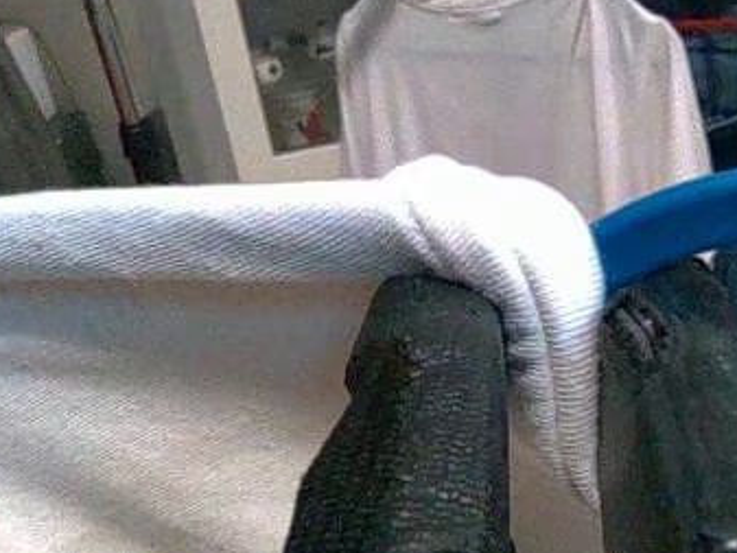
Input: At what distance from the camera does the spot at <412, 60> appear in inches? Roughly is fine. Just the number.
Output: 31
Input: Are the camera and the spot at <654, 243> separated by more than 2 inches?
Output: yes
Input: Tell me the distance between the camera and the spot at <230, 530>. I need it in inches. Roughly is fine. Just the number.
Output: 5
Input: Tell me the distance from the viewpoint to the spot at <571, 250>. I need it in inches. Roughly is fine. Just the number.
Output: 3
